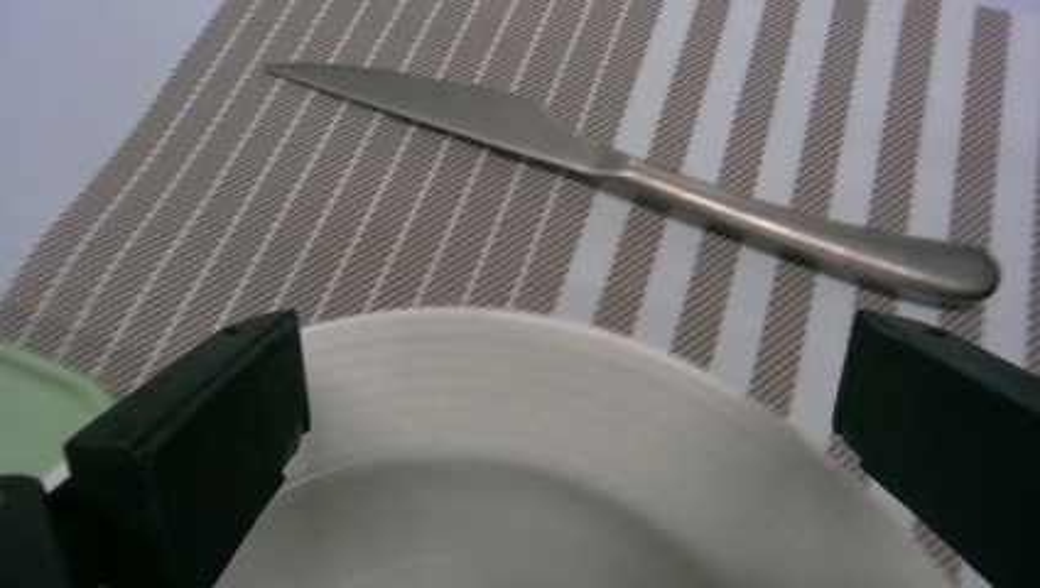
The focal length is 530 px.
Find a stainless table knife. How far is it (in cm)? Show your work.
Location: (638, 167)
Edges: (302, 64), (994, 290)
Apparent span = sqrt((994 - 302)**2 + (290 - 64)**2) = 728 px
True span ~ 21.9 cm
Depth = focal length * true span / apparent span = 530 * 21.9 / 728 = 15.9 cm
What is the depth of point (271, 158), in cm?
16.8
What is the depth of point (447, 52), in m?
0.180
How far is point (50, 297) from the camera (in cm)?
15.2
